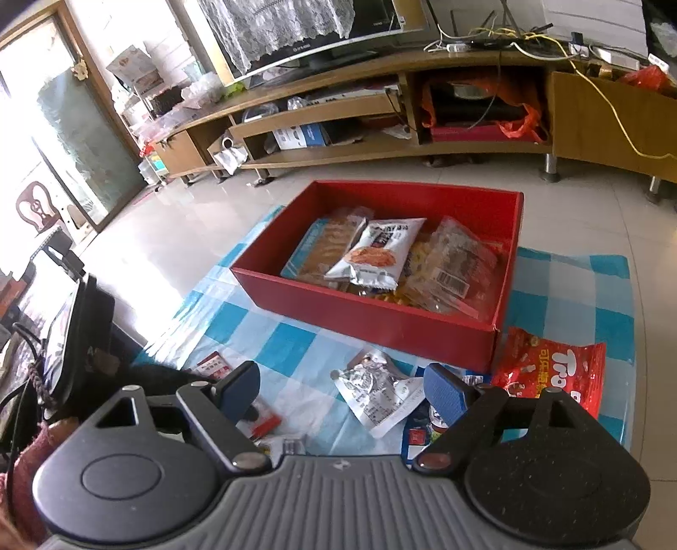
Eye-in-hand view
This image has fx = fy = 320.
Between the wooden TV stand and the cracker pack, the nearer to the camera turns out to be the cracker pack.
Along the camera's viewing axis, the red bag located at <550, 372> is 8.4 inches out.
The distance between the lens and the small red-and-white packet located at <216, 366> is 13.2 inches.
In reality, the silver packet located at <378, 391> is 2.2 inches wide.
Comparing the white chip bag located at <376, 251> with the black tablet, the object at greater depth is the white chip bag.
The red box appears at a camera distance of 10.0 inches.
